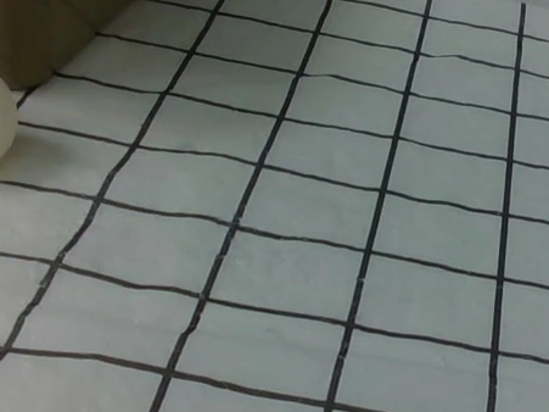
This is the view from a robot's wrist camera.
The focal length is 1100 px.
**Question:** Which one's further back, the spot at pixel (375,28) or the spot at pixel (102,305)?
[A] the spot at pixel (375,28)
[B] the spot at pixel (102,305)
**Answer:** [A] the spot at pixel (375,28)

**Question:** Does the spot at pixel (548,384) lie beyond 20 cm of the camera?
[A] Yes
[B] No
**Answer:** [A] Yes

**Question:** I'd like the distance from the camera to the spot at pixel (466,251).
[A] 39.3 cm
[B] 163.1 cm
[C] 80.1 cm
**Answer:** [A] 39.3 cm

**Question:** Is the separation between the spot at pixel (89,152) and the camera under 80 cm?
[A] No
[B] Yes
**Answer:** [B] Yes

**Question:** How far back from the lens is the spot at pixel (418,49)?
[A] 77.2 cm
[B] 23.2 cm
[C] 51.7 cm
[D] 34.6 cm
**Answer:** [C] 51.7 cm

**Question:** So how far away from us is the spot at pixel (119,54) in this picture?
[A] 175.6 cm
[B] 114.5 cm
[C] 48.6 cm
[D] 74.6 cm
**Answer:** [C] 48.6 cm

